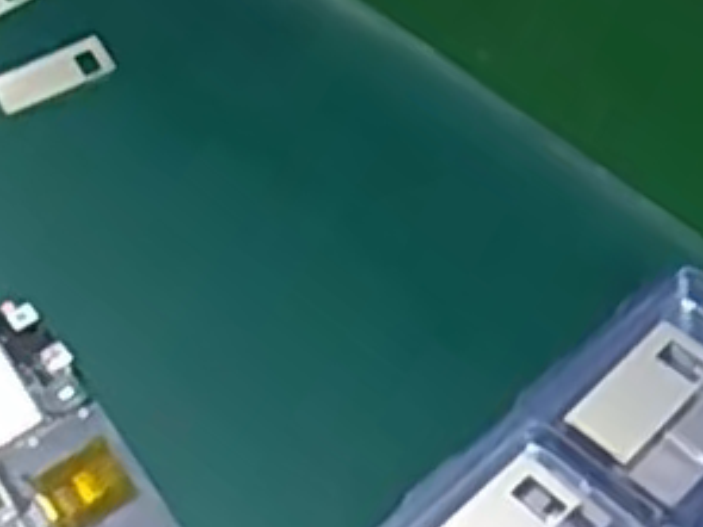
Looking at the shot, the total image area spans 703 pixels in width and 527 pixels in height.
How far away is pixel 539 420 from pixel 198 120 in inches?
8.03

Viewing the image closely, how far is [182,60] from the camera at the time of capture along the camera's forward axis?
1.786 feet

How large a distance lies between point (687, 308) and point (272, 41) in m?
0.211

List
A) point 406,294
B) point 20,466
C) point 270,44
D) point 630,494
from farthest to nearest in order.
point 270,44 → point 406,294 → point 20,466 → point 630,494

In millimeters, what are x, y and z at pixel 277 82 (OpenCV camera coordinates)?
(-28, -68, 531)

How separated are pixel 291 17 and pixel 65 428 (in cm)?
19.2

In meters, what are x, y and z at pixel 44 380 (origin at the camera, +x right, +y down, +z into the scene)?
(-0.094, 0.035, 0.445)

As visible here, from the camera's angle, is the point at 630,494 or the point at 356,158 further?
the point at 356,158

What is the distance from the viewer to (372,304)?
483 millimetres

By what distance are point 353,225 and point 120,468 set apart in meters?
0.125

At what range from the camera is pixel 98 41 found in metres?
0.549

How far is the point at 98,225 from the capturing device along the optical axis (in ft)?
1.666

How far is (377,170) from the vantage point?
1.654 ft

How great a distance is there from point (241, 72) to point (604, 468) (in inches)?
8.99

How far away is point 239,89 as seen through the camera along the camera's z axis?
0.534 m

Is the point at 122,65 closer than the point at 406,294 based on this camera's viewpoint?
No

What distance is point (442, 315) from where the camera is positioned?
0.476 metres

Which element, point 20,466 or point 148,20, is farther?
point 148,20

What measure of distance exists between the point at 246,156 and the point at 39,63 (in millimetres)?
91

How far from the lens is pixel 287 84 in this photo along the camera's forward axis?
530 mm

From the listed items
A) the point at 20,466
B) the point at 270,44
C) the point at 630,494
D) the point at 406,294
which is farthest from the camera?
the point at 270,44

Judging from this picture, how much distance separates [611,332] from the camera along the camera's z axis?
1.315 ft

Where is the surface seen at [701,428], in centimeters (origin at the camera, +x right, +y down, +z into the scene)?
(9.7, 4.5, 38.7)
